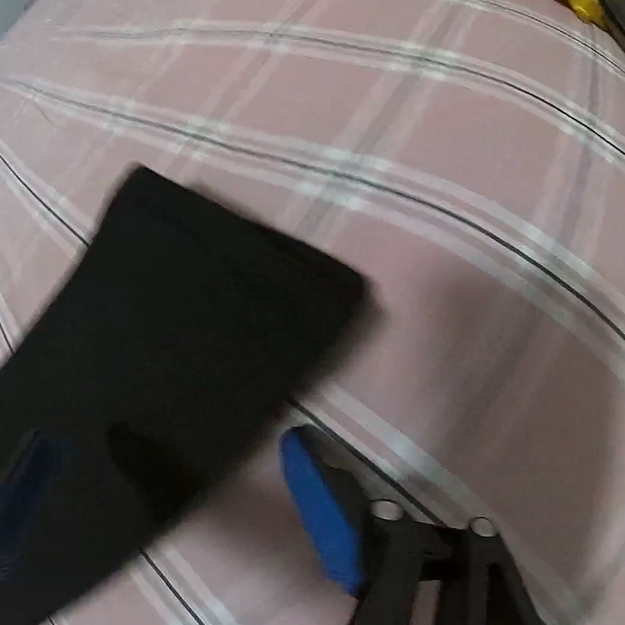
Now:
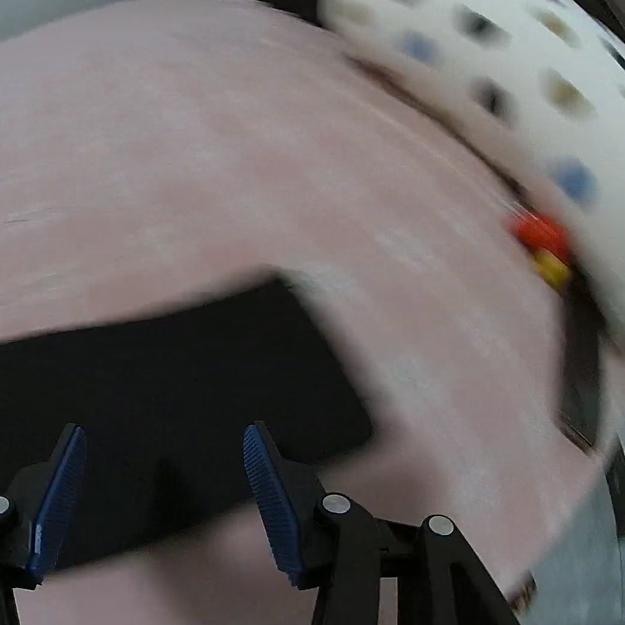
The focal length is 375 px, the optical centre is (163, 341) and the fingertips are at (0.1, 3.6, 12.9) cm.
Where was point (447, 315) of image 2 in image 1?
[515, 109]
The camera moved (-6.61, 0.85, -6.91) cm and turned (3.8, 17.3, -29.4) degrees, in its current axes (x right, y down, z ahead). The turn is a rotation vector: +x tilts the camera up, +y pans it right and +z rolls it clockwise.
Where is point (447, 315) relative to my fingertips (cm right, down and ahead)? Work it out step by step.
Match in image 1: (515, 109)
Lens distortion: too large to triangulate
Depth by eye ≈ 18.2 cm
Right of the camera ≈ 17.6 cm
Down from the camera ≈ -1.6 cm
From the fingertips = (right, down, depth) - fingertips = (17.6, -1.6, 18.2) - (0.1, 3.6, 12.9) = (17.5, -5.2, 5.3) cm
Between the fingers? no
